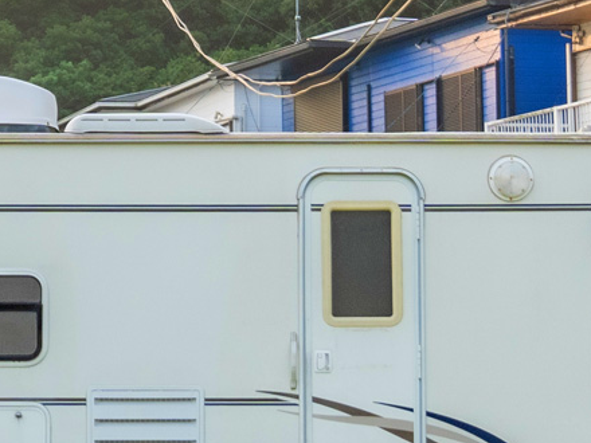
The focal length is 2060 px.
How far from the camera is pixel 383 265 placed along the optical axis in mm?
10405

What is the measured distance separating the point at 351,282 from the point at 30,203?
5.43 feet

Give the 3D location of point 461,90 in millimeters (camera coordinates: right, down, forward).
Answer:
(2793, -2233, 35818)

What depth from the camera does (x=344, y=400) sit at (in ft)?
33.6

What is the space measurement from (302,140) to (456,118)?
25.9 metres

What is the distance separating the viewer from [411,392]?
33.8 feet

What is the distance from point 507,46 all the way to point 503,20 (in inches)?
17.7

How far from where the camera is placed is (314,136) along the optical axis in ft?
34.0

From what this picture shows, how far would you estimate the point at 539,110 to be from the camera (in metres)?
32.3

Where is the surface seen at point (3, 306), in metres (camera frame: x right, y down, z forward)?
(-1.45, 0.42, 10.14)

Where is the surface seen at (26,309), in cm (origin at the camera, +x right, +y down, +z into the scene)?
(-133, 44, 1014)

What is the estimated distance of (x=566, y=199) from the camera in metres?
10.5

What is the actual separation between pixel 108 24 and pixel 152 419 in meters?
49.1

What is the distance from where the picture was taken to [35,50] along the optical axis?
5765 centimetres

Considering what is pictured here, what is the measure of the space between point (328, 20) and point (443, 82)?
2133cm

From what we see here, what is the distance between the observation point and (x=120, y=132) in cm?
1046

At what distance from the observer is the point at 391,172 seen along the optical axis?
34.3 feet
